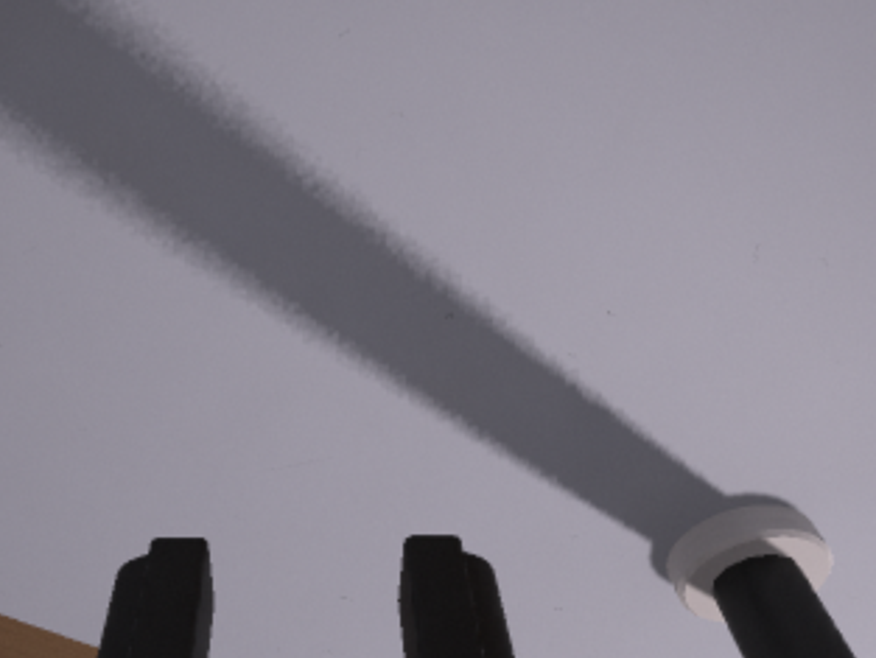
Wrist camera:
if the hand moves 5 in straight ahead, does it still fall short of the spot at (x=345, y=376)
Answer:
Yep
Should the end effector go left or right so it's aligned with the spot at (x=345, y=376)?
Answer:
Right
quick check: the spot at (x=633, y=43) left or right of the tool tip
Answer:
Right
How far ahead of the fingertips, along the approach axis, is the spot at (x=633, y=43)?
Answer:
9.3 in
